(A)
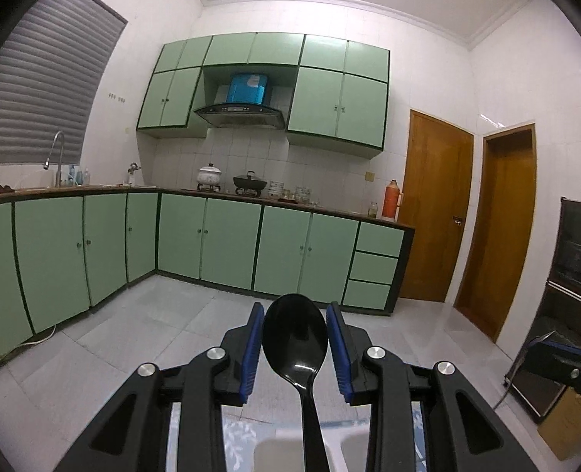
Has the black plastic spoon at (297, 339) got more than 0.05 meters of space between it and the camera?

yes

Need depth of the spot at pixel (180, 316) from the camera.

1.36 meters

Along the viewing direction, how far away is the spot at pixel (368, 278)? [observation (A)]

1.78 meters

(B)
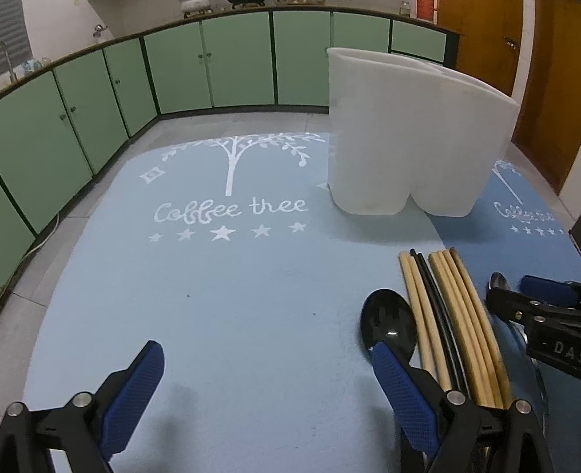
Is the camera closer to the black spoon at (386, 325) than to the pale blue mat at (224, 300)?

yes

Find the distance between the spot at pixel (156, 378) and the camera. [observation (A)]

0.06 meters

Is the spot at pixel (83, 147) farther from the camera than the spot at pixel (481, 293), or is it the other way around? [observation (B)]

the spot at pixel (83, 147)

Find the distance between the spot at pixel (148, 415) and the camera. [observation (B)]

0.11 meters

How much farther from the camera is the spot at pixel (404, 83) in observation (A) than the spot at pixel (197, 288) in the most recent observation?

1.81 meters

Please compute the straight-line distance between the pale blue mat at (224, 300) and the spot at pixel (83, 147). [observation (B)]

1.52 meters

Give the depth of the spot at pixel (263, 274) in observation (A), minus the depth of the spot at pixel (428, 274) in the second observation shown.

1.68 meters

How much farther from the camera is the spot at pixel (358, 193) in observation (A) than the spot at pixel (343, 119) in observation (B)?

2.05 meters

